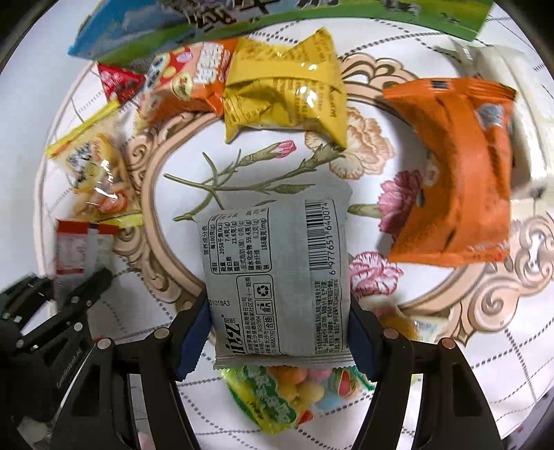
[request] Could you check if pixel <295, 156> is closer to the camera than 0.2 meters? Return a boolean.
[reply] true
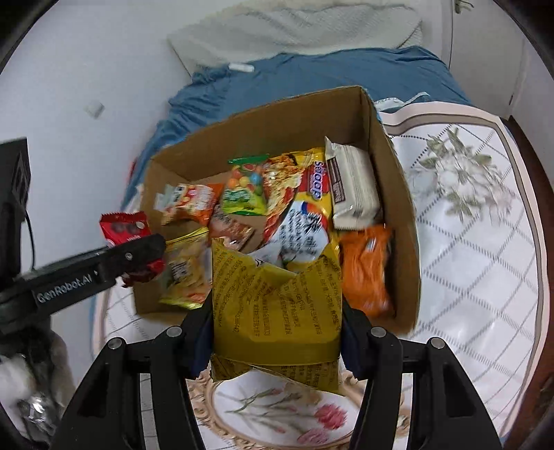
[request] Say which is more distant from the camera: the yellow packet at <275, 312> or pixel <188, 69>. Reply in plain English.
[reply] Pixel <188, 69> is the farther one.
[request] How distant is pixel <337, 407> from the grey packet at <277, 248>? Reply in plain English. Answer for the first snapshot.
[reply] Around 0.127 meters, point to point.
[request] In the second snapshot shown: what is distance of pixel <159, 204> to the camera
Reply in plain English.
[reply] 0.310 meters or so.
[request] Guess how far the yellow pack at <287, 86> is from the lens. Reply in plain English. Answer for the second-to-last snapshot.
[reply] About 0.093 meters from the camera.
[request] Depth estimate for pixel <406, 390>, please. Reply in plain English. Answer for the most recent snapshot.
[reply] The depth is 0.166 meters.
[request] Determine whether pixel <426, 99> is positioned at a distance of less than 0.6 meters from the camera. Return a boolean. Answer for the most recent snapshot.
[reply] true
